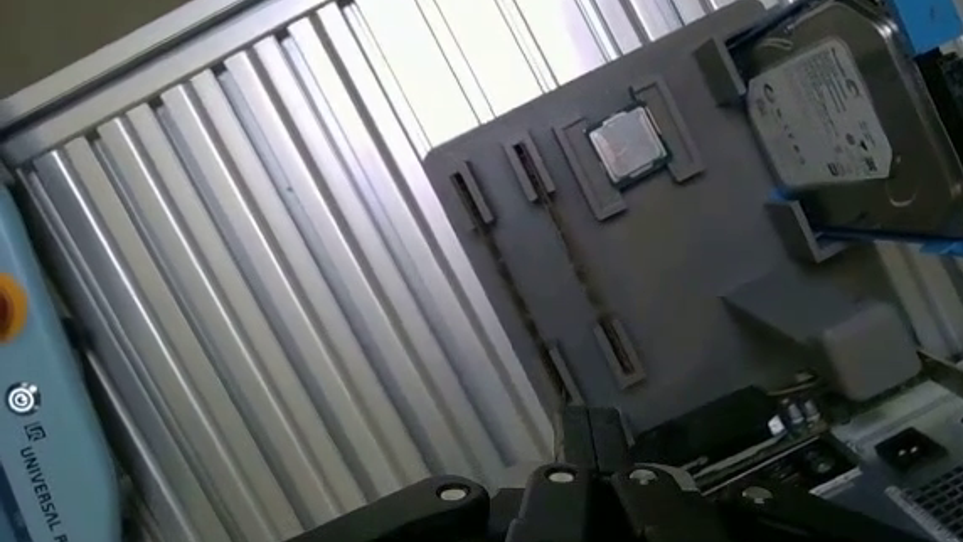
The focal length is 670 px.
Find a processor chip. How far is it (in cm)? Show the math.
Position in the image: (627, 140)
Edge pixels: (613, 115), (644, 175)
Size in pixels = sqrt((644 - 613)^2 + (175 - 115)^2) = 68 px
Physical size: about 3.6 cm
Depth = focal length * physical size / size in pixels = 670 * 3.6 / 68 = 35.5 cm
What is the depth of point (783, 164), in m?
0.344
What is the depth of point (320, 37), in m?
0.366
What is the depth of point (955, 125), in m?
0.223
